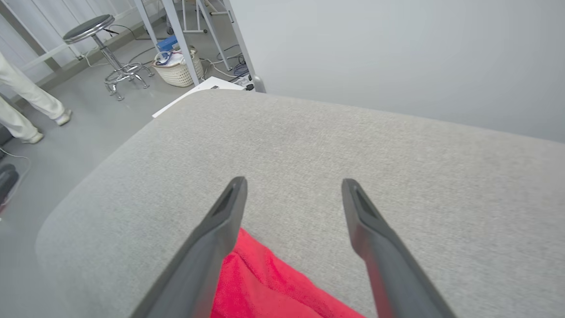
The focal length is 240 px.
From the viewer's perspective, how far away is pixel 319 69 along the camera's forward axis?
0.672 meters

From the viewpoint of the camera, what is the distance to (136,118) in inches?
60.29

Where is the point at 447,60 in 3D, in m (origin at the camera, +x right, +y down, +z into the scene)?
(0.335, -0.200, 0.471)

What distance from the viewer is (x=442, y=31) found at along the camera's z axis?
1.448 feet

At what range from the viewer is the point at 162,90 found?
5.448 ft

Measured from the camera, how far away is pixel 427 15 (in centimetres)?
43.6

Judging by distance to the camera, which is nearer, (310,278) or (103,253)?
(310,278)

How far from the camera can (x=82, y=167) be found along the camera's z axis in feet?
4.469

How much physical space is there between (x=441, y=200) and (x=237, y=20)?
2.359ft

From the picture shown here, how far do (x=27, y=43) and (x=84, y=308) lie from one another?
10.727 ft

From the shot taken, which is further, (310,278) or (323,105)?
(323,105)

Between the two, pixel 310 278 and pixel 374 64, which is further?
pixel 374 64

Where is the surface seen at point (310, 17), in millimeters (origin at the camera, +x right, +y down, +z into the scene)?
(68, -342, 573)

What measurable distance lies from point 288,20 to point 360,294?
626 mm

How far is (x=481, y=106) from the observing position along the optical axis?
0.494 metres

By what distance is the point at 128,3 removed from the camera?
8.587ft

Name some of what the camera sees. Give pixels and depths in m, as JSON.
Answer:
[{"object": "garment", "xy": [276, 295], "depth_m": 0.210}, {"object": "basket", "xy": [179, 69], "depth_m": 1.443}, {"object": "stool", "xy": [106, 51], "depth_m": 1.689}]

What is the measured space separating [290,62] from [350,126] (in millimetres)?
407
